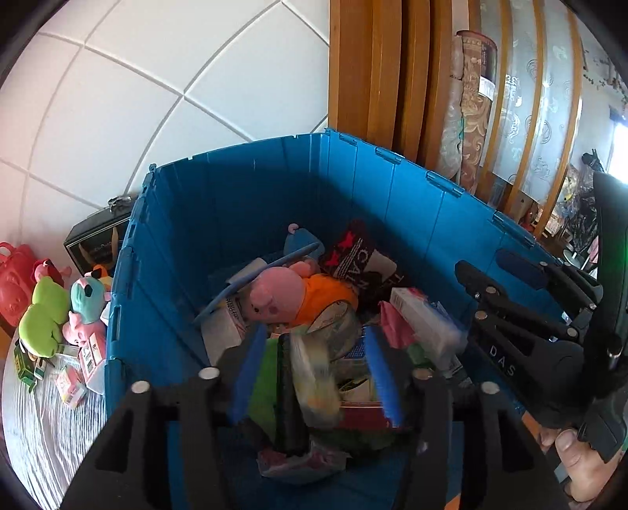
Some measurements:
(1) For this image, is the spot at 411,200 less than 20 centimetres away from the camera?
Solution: nope
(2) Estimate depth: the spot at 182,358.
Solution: 18.7 centimetres
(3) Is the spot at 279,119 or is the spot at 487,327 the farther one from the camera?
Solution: the spot at 279,119
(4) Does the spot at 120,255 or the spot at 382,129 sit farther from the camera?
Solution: the spot at 382,129
